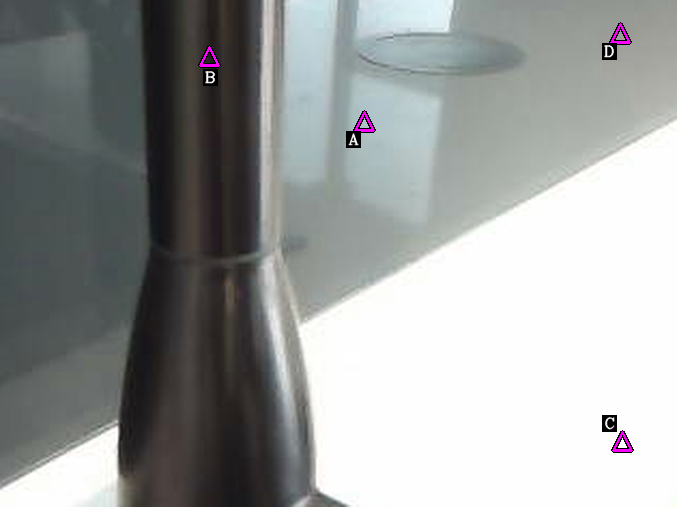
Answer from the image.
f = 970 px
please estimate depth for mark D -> Estimated at 0.492 metres.
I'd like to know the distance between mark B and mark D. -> Close to 0.380 metres.
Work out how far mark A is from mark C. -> It comes to 0.152 metres.
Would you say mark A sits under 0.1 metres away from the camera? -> No.
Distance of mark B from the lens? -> Approximately 0.157 metres.
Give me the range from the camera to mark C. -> 0.365 metres.
